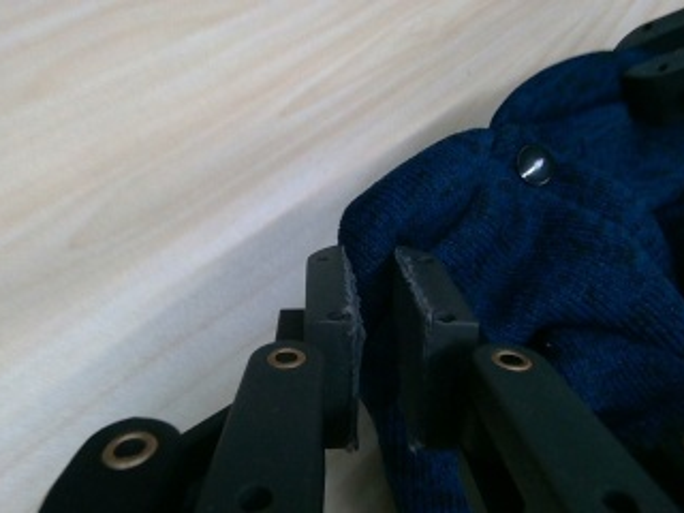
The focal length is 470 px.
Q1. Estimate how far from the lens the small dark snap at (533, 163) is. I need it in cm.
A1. 12.4

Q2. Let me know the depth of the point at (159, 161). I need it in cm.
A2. 18.2

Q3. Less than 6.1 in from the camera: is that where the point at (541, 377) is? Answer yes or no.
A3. yes

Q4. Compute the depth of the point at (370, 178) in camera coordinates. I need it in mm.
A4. 200

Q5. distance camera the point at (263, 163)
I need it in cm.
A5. 19.2

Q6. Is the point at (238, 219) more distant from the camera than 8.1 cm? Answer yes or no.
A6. yes

